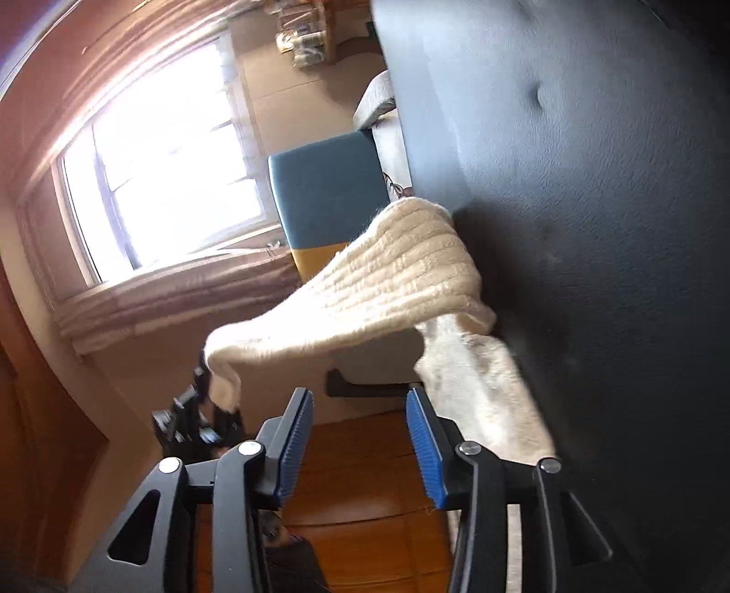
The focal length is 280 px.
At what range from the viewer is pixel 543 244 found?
0.125 metres

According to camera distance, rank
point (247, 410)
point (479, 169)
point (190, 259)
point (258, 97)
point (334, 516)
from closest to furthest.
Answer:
point (479, 169) → point (258, 97) → point (190, 259) → point (334, 516) → point (247, 410)

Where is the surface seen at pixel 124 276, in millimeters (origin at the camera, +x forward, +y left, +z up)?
(1146, 1308, 237)

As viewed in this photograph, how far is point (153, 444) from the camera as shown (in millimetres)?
1818

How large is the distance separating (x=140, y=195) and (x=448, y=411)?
68.16 inches

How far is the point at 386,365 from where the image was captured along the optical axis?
1.316 m

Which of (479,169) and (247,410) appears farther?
(247,410)

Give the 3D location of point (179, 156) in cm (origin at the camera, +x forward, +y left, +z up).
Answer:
(102.7, 91.1, 82.5)

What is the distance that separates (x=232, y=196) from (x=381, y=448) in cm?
169.8

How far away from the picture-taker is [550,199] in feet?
0.348

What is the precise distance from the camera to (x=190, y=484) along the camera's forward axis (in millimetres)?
61

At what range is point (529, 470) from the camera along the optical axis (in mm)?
67

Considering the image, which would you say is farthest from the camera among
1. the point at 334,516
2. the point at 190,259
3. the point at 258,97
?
the point at 334,516

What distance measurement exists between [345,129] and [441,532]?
198.2cm

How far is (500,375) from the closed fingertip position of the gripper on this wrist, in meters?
0.122

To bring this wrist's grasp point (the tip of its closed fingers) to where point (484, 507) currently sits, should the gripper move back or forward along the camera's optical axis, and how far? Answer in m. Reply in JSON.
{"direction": "back", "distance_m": 0.077}

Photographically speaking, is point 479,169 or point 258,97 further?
point 258,97

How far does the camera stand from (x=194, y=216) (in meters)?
1.223

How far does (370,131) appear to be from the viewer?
0.752 meters

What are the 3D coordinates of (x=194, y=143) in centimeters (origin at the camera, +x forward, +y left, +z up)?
(100.5, 81.5, 86.9)

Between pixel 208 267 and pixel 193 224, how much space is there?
35.2 cm

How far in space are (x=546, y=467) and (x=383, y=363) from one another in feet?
4.138

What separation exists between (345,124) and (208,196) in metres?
0.759

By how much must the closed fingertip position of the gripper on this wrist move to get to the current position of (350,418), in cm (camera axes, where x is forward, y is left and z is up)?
(178.5, 6.3, -67.4)

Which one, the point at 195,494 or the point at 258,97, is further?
the point at 258,97

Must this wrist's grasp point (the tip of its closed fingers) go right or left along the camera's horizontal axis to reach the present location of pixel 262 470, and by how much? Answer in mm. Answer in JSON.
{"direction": "left", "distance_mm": 29}

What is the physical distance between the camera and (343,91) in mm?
890
